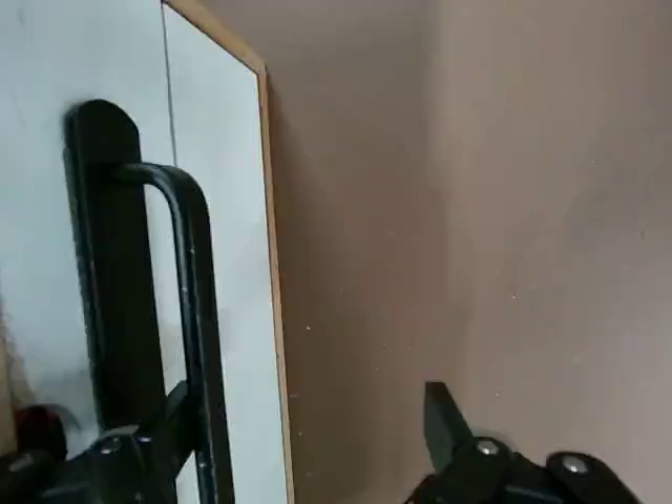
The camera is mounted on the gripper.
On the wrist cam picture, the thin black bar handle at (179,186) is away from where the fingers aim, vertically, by 7.6 cm up.
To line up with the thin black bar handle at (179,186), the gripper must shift left.
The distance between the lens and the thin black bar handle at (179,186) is 12.0 cm.
